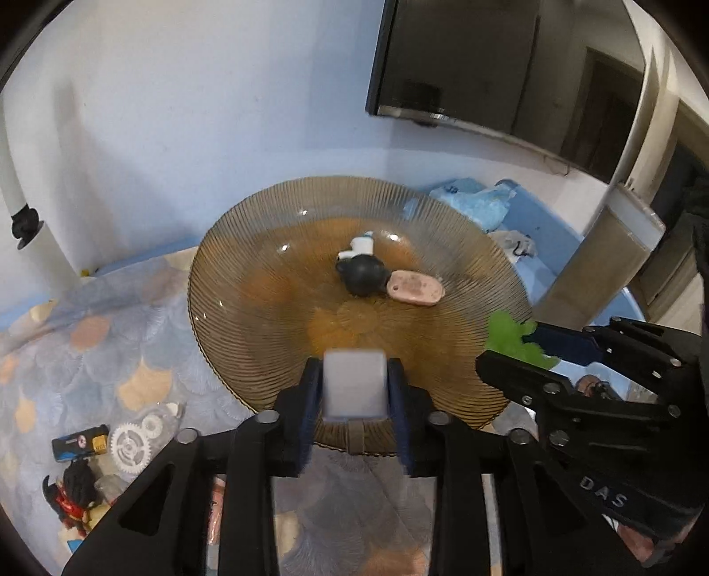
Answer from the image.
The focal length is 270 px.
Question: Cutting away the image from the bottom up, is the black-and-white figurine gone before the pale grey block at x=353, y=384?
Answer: No.

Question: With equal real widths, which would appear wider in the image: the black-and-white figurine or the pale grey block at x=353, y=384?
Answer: The pale grey block.

